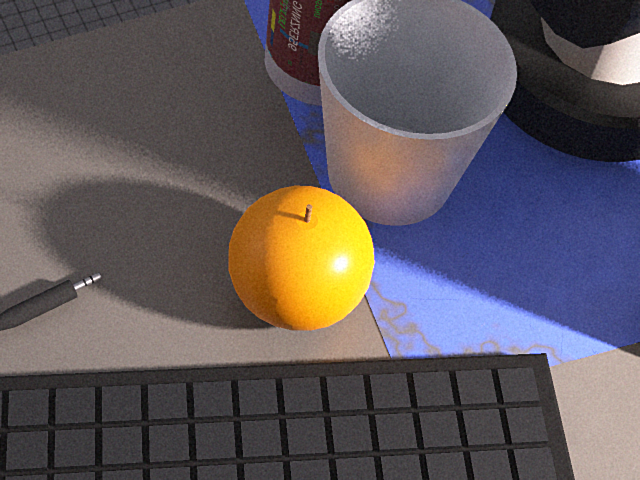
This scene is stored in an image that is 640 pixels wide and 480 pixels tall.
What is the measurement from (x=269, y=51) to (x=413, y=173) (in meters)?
0.126

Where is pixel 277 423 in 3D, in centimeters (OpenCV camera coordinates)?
(-1.8, 7.7, 51.5)

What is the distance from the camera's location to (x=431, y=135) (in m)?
0.522

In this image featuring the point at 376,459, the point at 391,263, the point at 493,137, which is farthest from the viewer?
the point at 493,137

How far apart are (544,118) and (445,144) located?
0.110m

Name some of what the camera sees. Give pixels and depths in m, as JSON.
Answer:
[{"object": "cup", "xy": [412, 91], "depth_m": 0.610}]

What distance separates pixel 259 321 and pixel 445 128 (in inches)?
5.44

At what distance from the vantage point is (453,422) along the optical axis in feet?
1.717

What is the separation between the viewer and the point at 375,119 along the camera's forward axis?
0.623m

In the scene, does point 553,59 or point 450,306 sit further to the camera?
point 553,59

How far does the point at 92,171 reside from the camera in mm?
598

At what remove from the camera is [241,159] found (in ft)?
2.006

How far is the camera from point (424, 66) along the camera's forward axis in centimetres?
59.7

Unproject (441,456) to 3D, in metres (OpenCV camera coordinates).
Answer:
(0.051, 0.090, 0.514)

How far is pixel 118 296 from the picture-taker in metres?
0.561

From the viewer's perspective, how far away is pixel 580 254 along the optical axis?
1.966 feet

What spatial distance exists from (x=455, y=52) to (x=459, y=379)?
15.7cm

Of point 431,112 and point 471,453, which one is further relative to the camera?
point 431,112
